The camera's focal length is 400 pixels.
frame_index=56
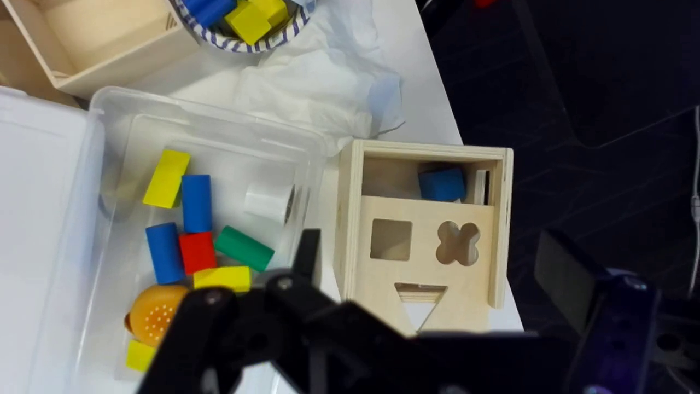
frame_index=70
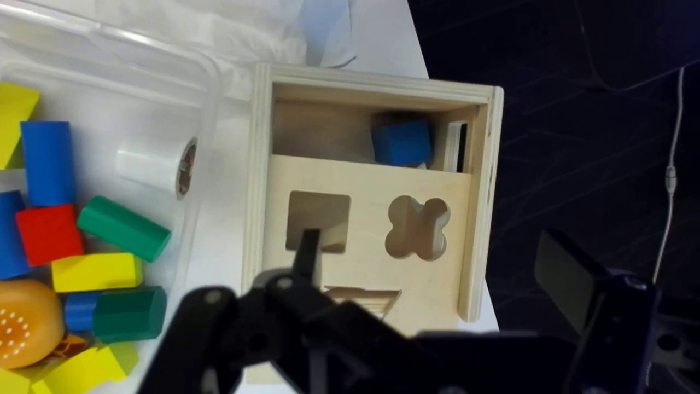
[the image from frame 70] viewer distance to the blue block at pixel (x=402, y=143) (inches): 11.4
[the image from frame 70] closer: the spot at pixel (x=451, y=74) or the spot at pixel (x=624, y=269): spot at pixel (x=451, y=74)
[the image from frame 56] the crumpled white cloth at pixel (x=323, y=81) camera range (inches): 16.3
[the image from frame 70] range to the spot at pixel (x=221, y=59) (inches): 11.4
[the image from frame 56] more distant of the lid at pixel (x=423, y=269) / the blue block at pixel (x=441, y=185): blue block
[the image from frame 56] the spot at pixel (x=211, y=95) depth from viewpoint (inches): 17.5
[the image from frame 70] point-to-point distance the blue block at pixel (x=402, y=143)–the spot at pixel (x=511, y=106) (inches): 39.6
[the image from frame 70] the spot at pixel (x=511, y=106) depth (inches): 46.1
